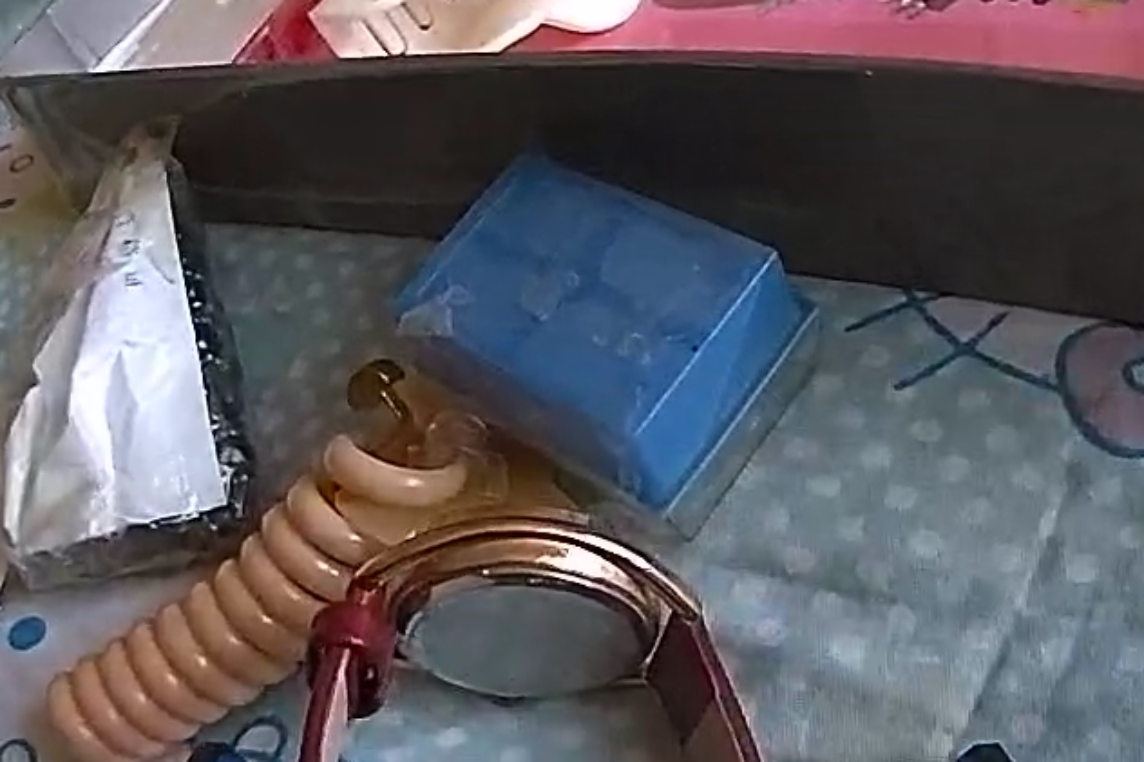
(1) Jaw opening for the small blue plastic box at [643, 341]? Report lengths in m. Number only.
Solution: 0.032
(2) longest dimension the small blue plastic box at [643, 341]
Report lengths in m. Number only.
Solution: 0.046
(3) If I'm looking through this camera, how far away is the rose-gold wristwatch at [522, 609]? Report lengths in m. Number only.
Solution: 0.126
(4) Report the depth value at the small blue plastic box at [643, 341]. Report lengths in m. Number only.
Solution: 0.121
